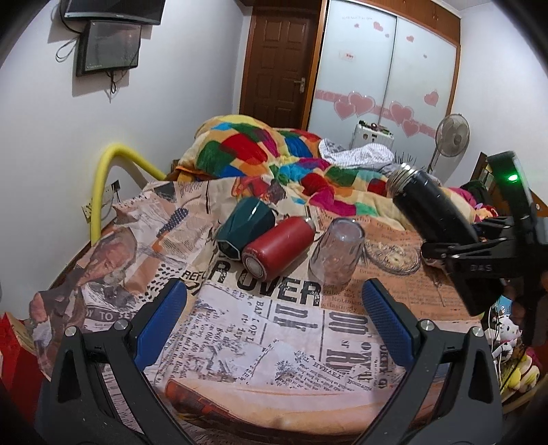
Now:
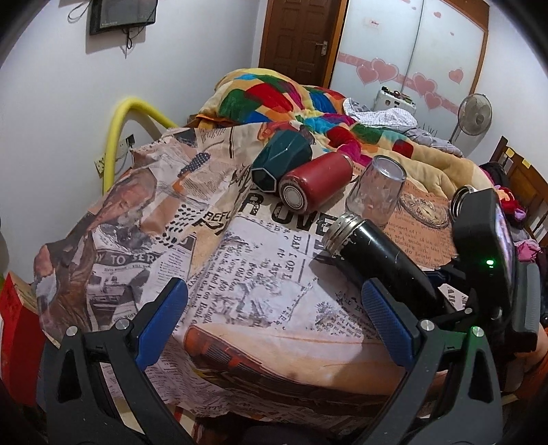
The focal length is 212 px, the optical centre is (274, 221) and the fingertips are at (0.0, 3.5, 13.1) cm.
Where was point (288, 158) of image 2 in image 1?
[249, 228]
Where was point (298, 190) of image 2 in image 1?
[257, 262]
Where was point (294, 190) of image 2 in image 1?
[254, 262]
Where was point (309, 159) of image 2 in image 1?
[272, 225]
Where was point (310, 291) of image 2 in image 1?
[270, 351]
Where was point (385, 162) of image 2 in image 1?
[343, 225]
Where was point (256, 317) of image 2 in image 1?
[223, 374]
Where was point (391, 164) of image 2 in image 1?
[349, 226]
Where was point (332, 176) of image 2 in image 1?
[291, 243]
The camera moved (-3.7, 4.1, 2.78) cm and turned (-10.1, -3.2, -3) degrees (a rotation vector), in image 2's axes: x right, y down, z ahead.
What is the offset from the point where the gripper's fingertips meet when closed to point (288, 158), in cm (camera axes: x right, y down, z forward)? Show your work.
Match in image 1: (249, 228)
Lens distortion: too large to triangulate
Depth ≈ 27.9 cm
Right of the camera ≈ 1.8 cm
Down from the camera ≈ -8.6 cm
Offset = (right, down, depth) - fingertips = (1.8, -8.6, 27.9) - (0.0, 3.5, 13.1) = (1.8, -12.1, 14.8) cm
Between the fingers? no
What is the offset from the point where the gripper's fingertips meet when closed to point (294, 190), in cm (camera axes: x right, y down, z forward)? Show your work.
Match in image 1: (254, 262)
Lens distortion: small
With the camera's turn undone = (254, 262) rotated by (10.1, 3.2, 3) degrees = (265, 223)
Shift in y = 223 - 190 = 33 px
Pixels from centre = 223 - 221 = 2 px
Depth = (focal length * move down - pixels from centre * move ahead) / shift = (212 * 4.1 - 2 * 2.78) / 33 = (869.2 - 5.56) / 33 = 863.64 / 33 = 26.2 cm
Right of the camera = (x - centre x) * depth / focal length = (294 - 274) * 26.2 / 212 = 2.5 cm
Down from the camera = (y - centre y) * depth / focal length = (190 - 221) * 26.2 / 212 = -3.8 cm
Offset = (right, down, depth) - fingertips = (2.5, -3.8, 26.2) - (0.0, 3.5, 13.1) = (2.5, -7.3, 13.1) cm
Between the fingers? no
